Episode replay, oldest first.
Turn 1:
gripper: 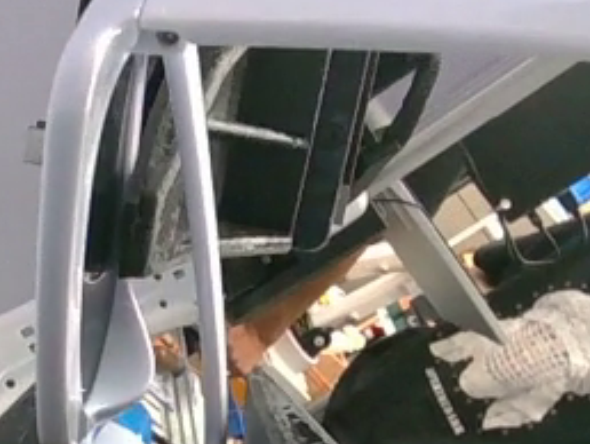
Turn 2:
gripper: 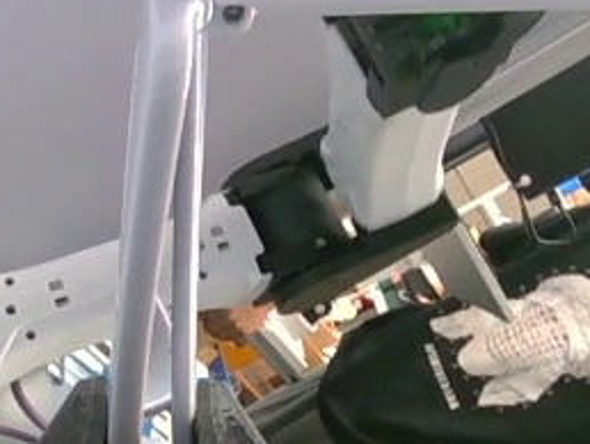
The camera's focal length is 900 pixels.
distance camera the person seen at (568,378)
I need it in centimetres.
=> Estimated at 148.0 centimetres.
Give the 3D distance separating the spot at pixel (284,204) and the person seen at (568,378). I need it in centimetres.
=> Somewhere around 106.4 centimetres.
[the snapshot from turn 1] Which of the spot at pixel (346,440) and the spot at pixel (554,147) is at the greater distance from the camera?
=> The more distant is the spot at pixel (346,440).
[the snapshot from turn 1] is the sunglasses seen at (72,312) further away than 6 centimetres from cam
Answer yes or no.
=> yes
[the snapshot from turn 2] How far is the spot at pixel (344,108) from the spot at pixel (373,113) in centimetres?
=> Around 2.2 centimetres, point to point.
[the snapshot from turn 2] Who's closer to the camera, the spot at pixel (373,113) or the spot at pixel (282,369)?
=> The spot at pixel (373,113), by the look of it.
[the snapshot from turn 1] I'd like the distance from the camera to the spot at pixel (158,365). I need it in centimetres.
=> About 115.7 centimetres from the camera.
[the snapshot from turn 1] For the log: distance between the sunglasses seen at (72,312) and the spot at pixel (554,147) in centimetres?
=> Approximately 91.2 centimetres.
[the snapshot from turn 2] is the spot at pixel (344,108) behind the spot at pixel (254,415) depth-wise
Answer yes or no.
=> no
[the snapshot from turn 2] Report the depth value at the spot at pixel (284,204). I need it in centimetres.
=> Close to 54.4 centimetres.
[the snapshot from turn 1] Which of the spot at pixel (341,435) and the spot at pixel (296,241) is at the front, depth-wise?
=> Should be the spot at pixel (296,241).
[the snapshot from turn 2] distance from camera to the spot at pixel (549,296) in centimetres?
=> About 152.0 centimetres from the camera.
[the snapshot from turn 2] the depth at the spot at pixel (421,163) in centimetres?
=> Approximately 50.7 centimetres.
